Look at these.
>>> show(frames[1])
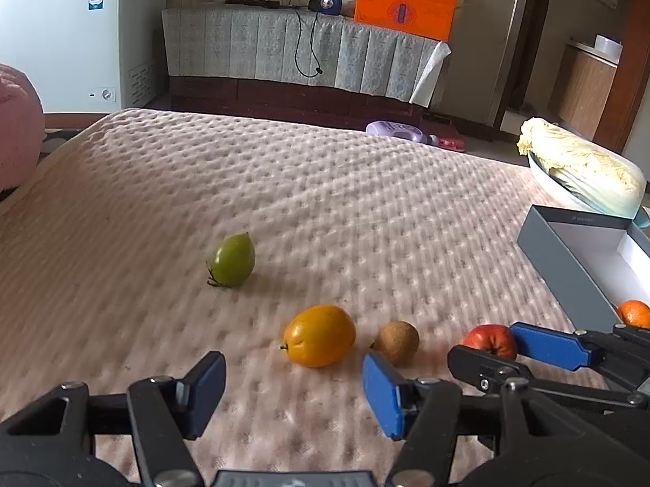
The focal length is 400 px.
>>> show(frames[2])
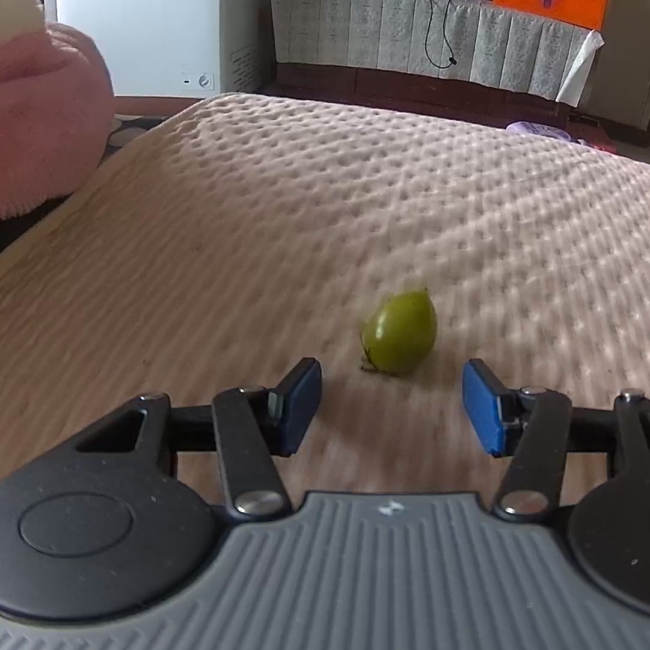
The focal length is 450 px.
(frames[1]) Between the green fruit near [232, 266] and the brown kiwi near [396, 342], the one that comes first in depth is the brown kiwi.
